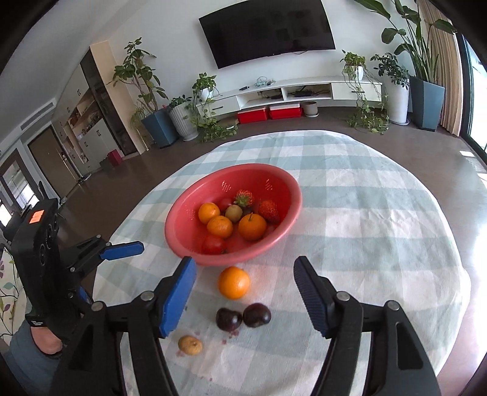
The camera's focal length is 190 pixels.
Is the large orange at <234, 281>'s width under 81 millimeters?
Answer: yes
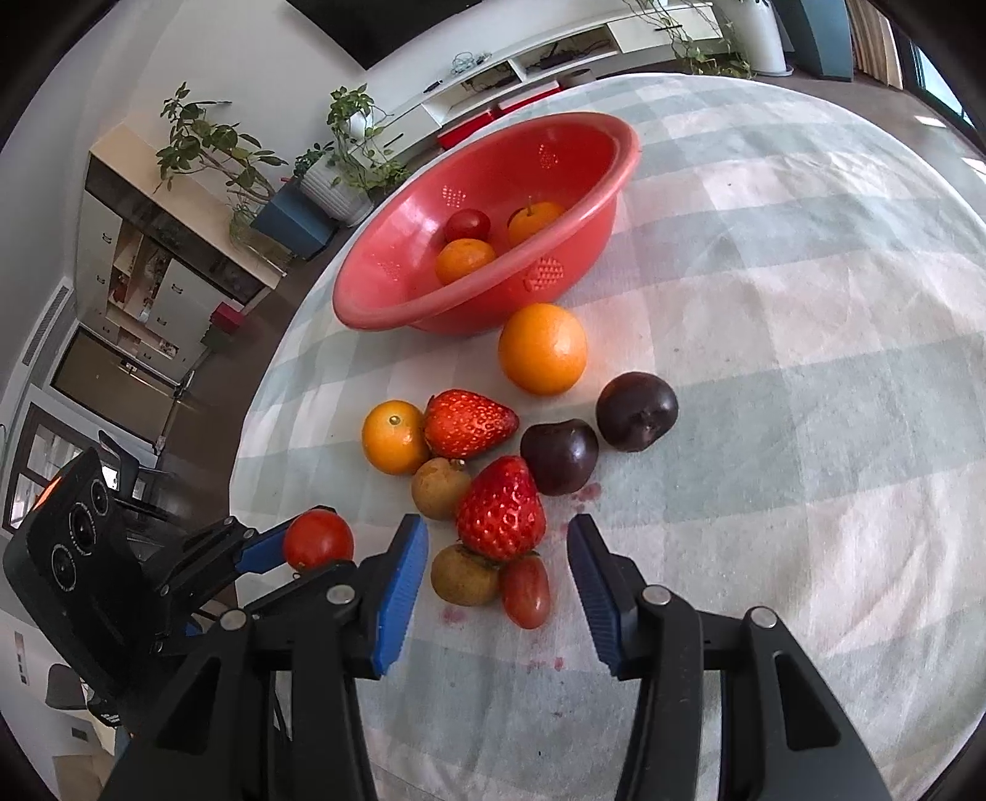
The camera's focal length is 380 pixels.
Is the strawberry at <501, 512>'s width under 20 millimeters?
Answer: no
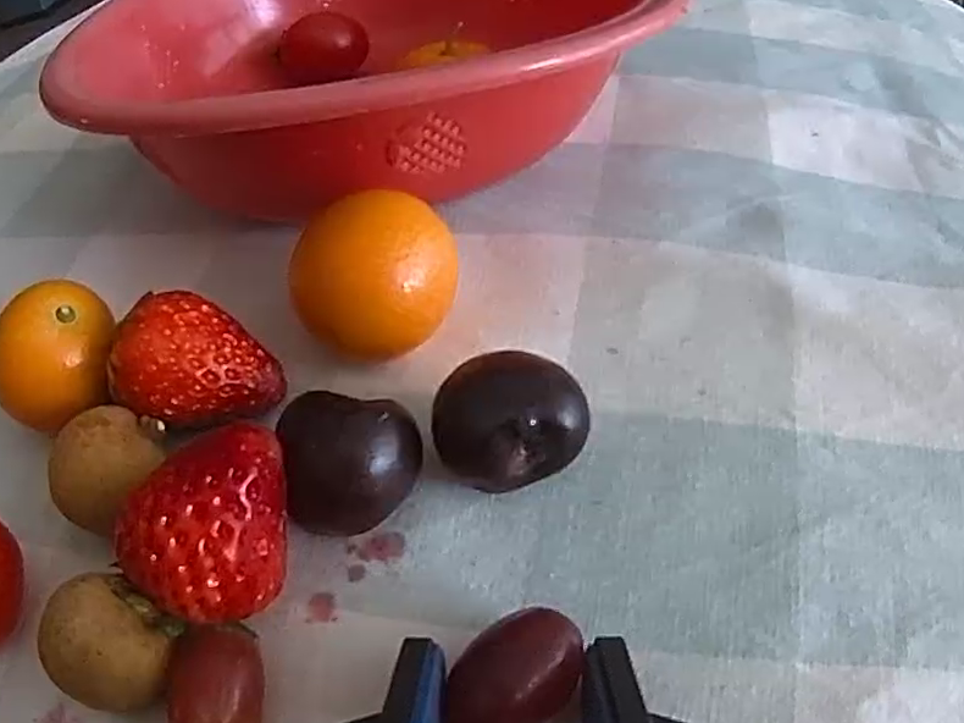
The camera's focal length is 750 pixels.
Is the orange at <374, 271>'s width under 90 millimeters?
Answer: yes
